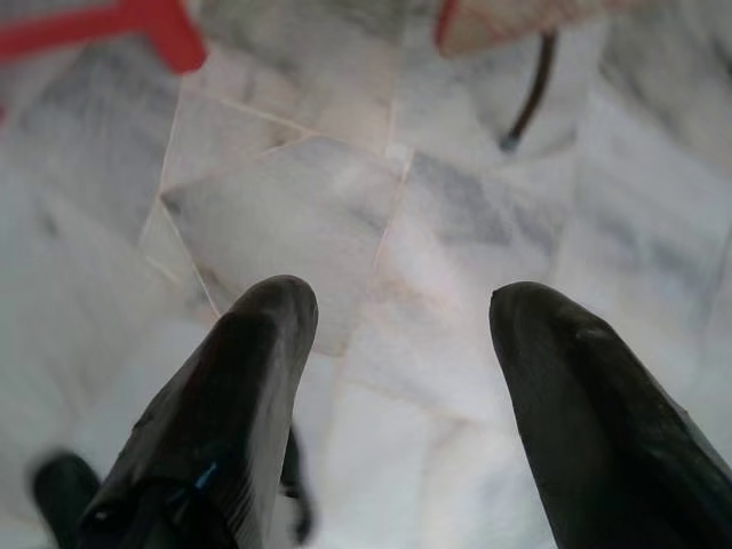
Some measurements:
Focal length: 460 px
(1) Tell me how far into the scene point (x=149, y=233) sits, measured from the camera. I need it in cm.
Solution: The camera is 64.4 cm from point (x=149, y=233).
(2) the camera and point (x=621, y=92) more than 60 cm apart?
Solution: Yep
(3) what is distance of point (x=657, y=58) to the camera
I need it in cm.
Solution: Looks like 83.7 cm.
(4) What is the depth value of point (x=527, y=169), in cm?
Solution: Depth: 74.8 cm.
